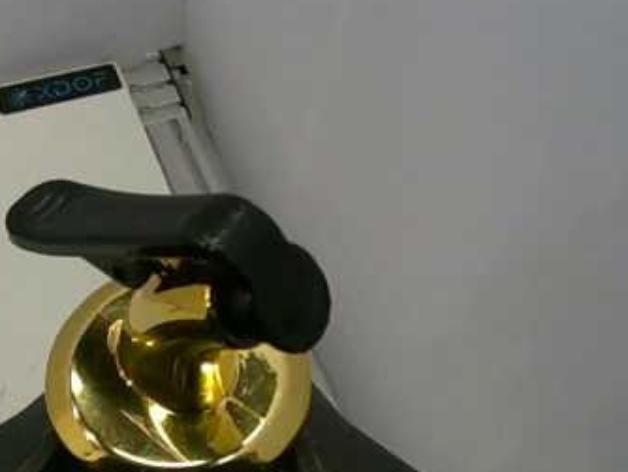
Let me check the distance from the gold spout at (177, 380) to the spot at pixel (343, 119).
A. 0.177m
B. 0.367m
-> B.
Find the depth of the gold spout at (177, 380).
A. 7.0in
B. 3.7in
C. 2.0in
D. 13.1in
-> B.
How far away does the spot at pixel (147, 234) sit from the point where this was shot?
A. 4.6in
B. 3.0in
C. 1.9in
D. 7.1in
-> B.
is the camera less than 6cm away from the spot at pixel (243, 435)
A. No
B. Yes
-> A.
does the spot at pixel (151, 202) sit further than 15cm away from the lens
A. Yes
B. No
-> B.
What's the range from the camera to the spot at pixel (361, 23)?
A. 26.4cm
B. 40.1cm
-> B.
